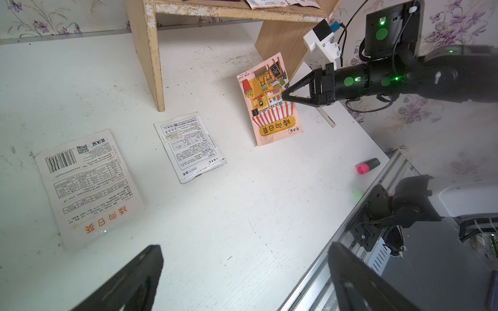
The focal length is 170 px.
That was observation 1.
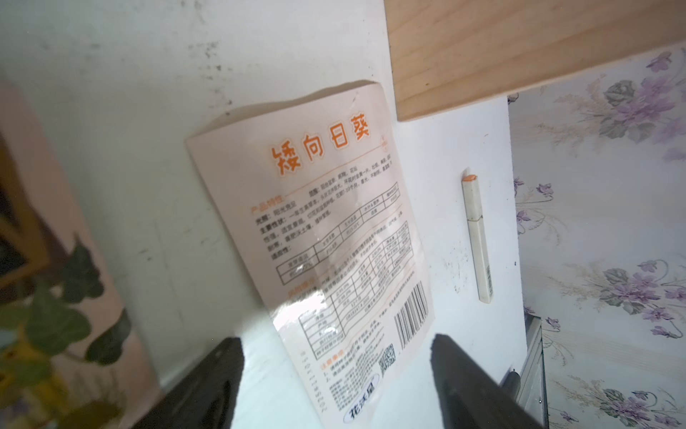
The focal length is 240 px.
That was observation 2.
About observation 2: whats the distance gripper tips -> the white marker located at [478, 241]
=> 192 mm
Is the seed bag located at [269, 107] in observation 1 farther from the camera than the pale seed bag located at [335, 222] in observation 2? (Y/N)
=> Y
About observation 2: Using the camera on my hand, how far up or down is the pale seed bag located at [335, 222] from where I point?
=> Up 25 mm
